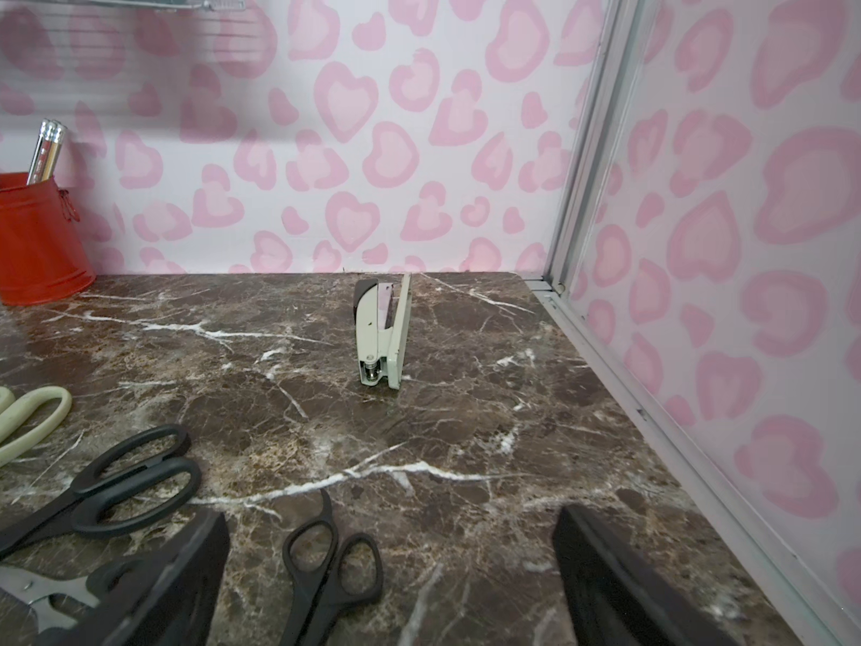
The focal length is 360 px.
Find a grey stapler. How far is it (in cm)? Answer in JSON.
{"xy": [380, 337], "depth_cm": 31.5}
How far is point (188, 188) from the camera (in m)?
0.461
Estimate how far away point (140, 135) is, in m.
0.432
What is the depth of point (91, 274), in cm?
44.8
